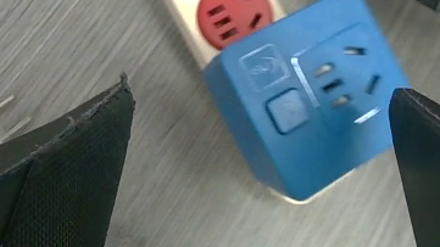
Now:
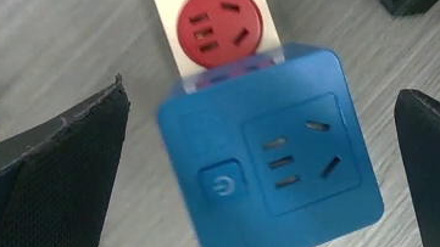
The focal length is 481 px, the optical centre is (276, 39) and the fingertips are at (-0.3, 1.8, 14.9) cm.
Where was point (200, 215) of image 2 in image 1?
[273, 143]
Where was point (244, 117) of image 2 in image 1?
[293, 52]
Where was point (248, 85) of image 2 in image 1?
[287, 26]
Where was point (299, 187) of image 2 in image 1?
[350, 105]
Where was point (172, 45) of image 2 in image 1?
[194, 38]
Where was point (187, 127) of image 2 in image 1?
[246, 67]
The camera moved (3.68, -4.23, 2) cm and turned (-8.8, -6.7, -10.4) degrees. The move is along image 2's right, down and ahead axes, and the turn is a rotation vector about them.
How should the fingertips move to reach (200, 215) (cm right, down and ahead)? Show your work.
In image 1: (273, 143)
Lens distortion: small
With the camera's turn undone = (273, 143) rotated by (8.8, 6.7, 10.4) degrees = (317, 71)
Shift in y = 71 - 215 = -144 px
Pixels from centre = 71 - 39 = 32 px
Depth = (focal length * move down - pixels from centre * move ahead) / shift = (481 * (-4.23) - 32 * 2) / (-144) = (-2034.63 - 64) / (-144) = -2098.63 / (-144) = 14.6 cm
Right of the camera = (x - centre x) * depth / focal length = (200 - 276) * 14.6 / 481 = -2.3 cm
Down from the camera = (y - centre y) * depth / focal length = (215 - 39) * 14.6 / 481 = 5.3 cm
From the fingertips = (right, down, depth) - fingertips = (-2.3, 5.3, 14.6) - (-0.3, 1.8, 14.9) = (-2.0, 3.5, -0.3) cm
Is that point where the fingertips would close? no
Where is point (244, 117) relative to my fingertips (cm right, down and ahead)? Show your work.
In image 1: (293, 52)
Lens distortion: small
With the camera's turn undone = (293, 52) rotated by (8.8, 6.7, 10.4) degrees = (354, -14)
Shift in y = -14 - 117 = -131 px
Pixels from centre = -14 - 39 = -53 px
Depth = (focal length * move down - pixels from centre * move ahead) / shift = (481 * (-4.23) - (-53) * 2) / (-131) = (-2034.63 - (-106)) / (-131) = -1928.63 / (-131) = 14.7 cm
Right of the camera = (x - centre x) * depth / focal length = (244 - 276) * 14.7 / 481 = -1.0 cm
Down from the camera = (y - centre y) * depth / focal length = (117 - 39) * 14.7 / 481 = 2.4 cm
From the fingertips = (right, down, depth) - fingertips = (-1.0, 2.4, 14.7) - (-0.3, 1.8, 14.9) = (-0.7, 0.6, -0.2) cm
Is that point where the fingertips would close? yes
